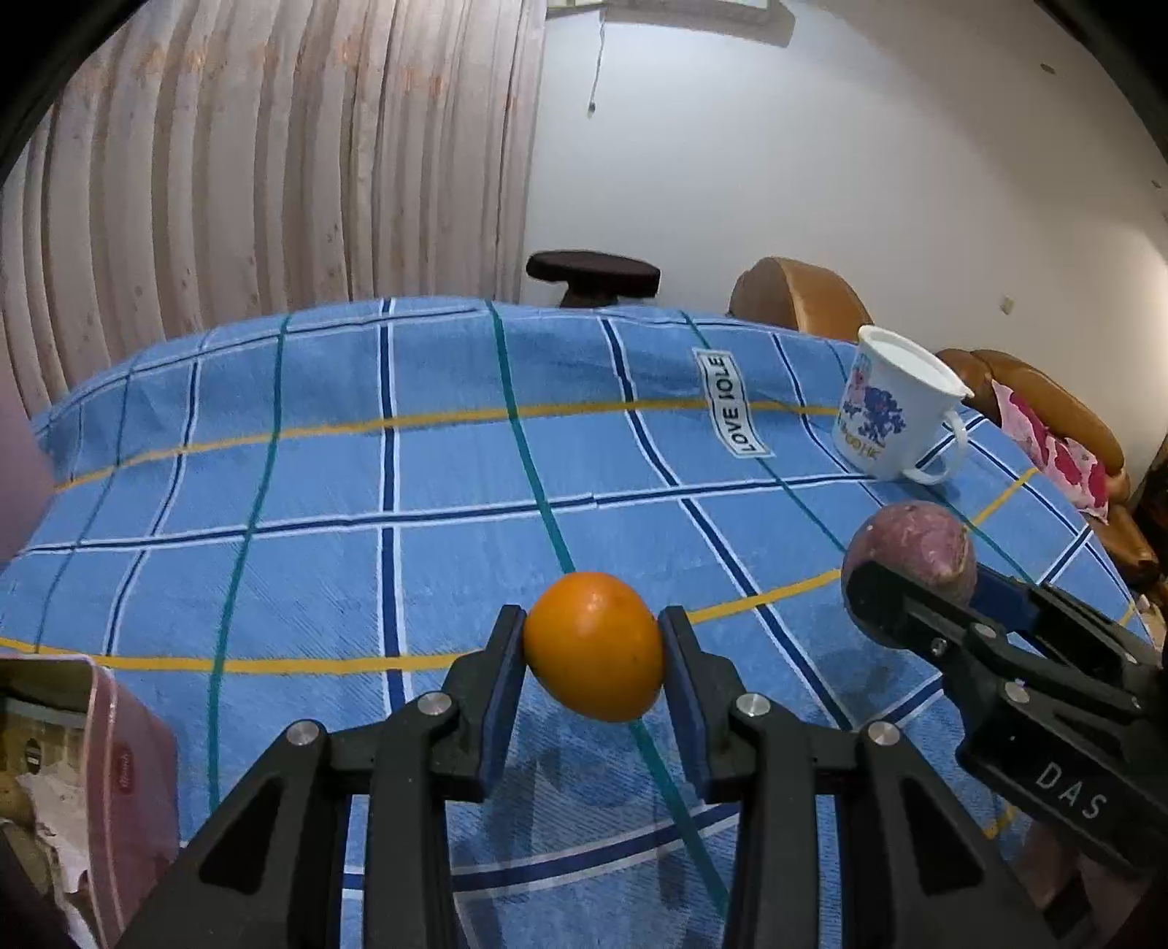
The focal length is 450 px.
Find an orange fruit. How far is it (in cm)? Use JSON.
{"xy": [596, 645], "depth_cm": 10.1}
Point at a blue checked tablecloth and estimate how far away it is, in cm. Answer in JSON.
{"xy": [328, 453], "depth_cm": 23.0}
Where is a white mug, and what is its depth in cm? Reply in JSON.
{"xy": [894, 406], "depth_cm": 25.9}
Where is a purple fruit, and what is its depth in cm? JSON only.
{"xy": [912, 544], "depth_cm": 11.1}
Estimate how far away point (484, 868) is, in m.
0.096
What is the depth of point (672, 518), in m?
0.227
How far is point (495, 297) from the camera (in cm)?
210.1
